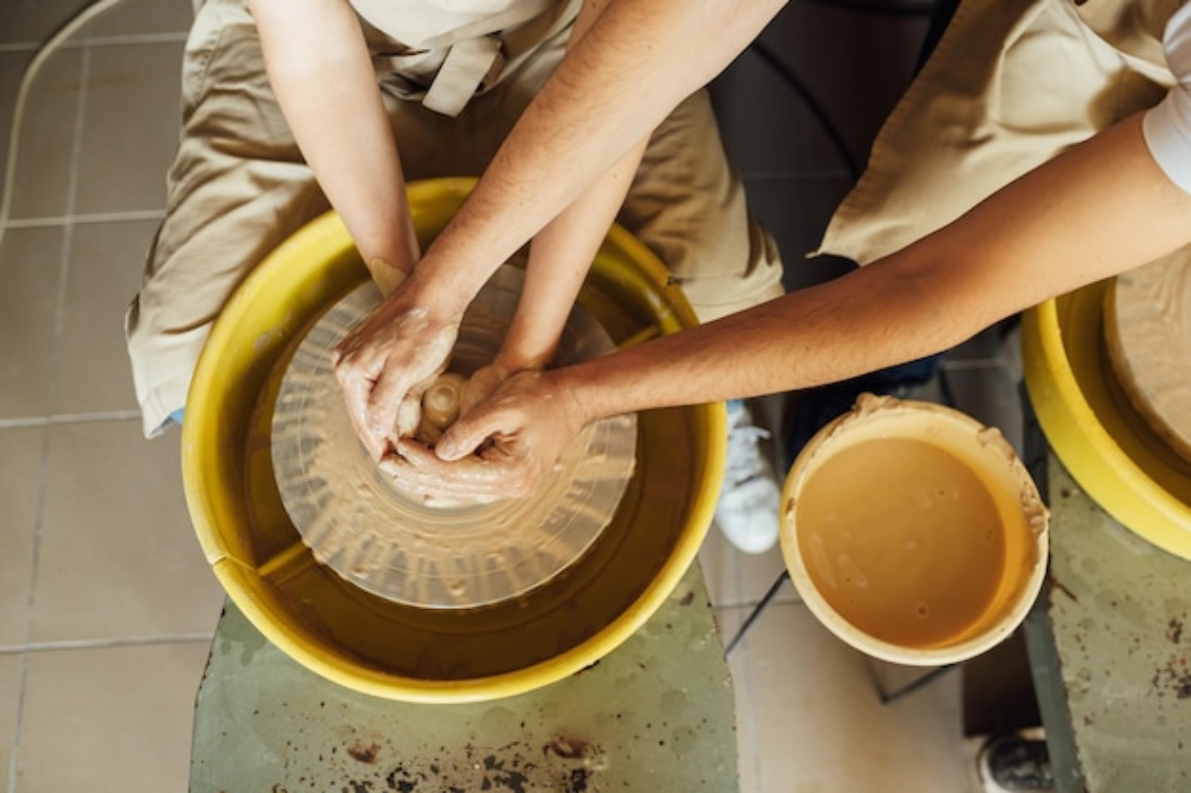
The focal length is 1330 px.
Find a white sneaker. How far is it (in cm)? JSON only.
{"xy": [748, 487], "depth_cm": 150.1}
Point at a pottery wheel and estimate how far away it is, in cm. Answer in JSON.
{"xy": [413, 527], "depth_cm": 110.1}
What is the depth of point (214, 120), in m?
1.218
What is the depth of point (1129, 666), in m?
1.048
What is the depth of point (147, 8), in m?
1.794
